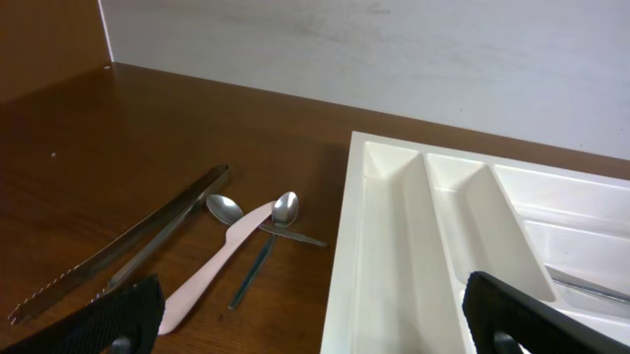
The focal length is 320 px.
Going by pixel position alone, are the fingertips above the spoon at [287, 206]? no
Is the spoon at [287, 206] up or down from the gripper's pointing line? down
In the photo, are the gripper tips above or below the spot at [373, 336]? above
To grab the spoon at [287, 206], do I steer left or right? left
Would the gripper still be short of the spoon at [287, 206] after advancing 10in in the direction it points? no
